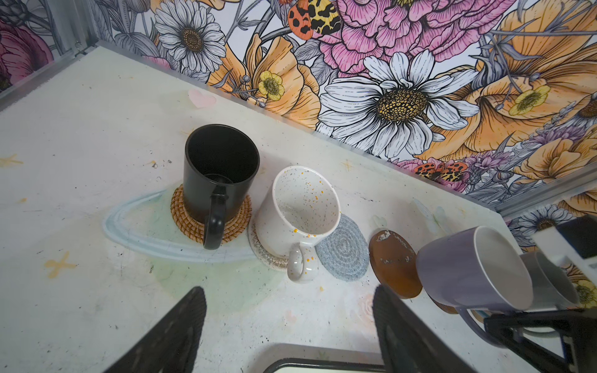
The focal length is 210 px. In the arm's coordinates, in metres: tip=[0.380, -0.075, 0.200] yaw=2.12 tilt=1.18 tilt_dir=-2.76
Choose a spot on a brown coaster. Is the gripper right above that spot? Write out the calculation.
Brown coaster: pixel (395, 263)
Spot straight below the gripper: (221, 338)
Offset right in the image ≈ 0.277 m
Offset up in the image ≈ 0.106 m
Image right, in the arm's axes = (cos(yaw), sin(yaw)) = (cos(2.12), sin(2.12)) = (-0.522, 0.853)
Image up, in the arm's axes = (-sin(yaw), cos(yaw)) = (-0.853, -0.522)
Move = offset right × image right + offset up × image up = 0.277 × (-0.522, 0.853) + 0.106 × (-0.853, -0.522) = (-0.235, 0.181) m
Goal = tip + move = (0.380, -0.075) + (-0.235, 0.181) = (0.145, 0.106) m
Length of the move = √((-0.235)² + 0.181²) = 0.297 m
Lined up (within 0.02 m)? 0.297 ≥ 0.02, so no
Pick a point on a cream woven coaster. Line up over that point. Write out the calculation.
Cream woven coaster: pixel (263, 255)
Spot straight below the gripper: (221, 338)
Offset right in the image ≈ 0.037 m
Offset up in the image ≈ 0.087 m
Image right, in the arm's axes = (cos(yaw), sin(yaw)) = (cos(2.12), sin(2.12)) = (-0.522, 0.853)
Image up, in the arm's axes = (-sin(yaw), cos(yaw)) = (-0.853, -0.522)
Move = offset right × image right + offset up × image up = 0.037 × (-0.522, 0.853) + 0.087 × (-0.853, -0.522) = (-0.094, -0.014) m
Goal = tip + move = (0.380, -0.075) + (-0.094, -0.014) = (0.286, -0.089) m
Length of the move = √((-0.094)² + (-0.014)²) = 0.095 m
Lined up to begin with (within 0.02 m)? 0.095 ≥ 0.02, so no
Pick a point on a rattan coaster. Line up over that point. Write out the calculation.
Rattan coaster: pixel (187, 222)
Spot straight below the gripper: (221, 338)
Offset right in the image ≈ -0.067 m
Offset up in the image ≈ 0.113 m
Image right, in the arm's axes = (cos(yaw), sin(yaw)) = (cos(2.12), sin(2.12)) = (-0.522, 0.853)
Image up, in the arm's axes = (-sin(yaw), cos(yaw)) = (-0.853, -0.522)
Move = offset right × image right + offset up × image up = -0.067 × (-0.522, 0.853) + 0.113 × (-0.853, -0.522) = (-0.061, -0.116) m
Goal = tip + move = (0.380, -0.075) + (-0.061, -0.116) = (0.319, -0.191) m
Length of the move = √((-0.061)² + (-0.116)²) = 0.131 m
Lined up to begin with (within 0.02 m)? 0.131 ≥ 0.02, so no
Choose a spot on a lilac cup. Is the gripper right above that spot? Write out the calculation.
Lilac cup: pixel (471, 274)
Spot straight below the gripper: (221, 338)
Offset right in the image ≈ 0.260 m
Offset up in the image ≈ 0.054 m
Image right, in the arm's axes = (cos(yaw), sin(yaw)) = (cos(2.12), sin(2.12)) = (-0.522, 0.853)
Image up, in the arm's axes = (-sin(yaw), cos(yaw)) = (-0.853, -0.522)
Move = offset right × image right + offset up × image up = 0.260 × (-0.522, 0.853) + 0.054 × (-0.853, -0.522) = (-0.182, 0.194) m
Goal = tip + move = (0.380, -0.075) + (-0.182, 0.194) = (0.198, 0.119) m
Length of the move = √((-0.182)² + 0.194²) = 0.266 m
Lined up (within 0.02 m)? 0.266 ≥ 0.02, so no
